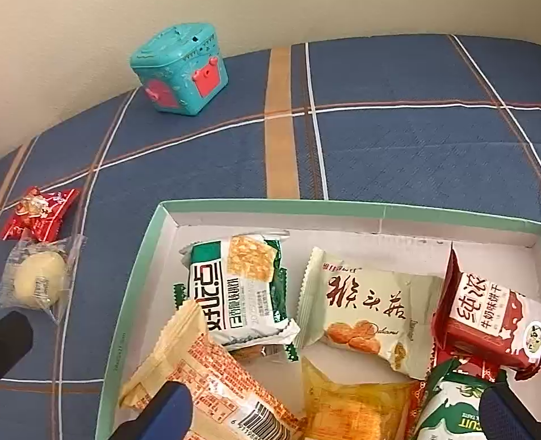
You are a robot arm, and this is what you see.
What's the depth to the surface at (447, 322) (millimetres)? 158 mm
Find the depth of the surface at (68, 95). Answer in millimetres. 481 mm
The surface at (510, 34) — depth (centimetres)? 38.5 cm
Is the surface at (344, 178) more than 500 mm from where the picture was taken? nope
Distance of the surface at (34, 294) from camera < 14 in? yep
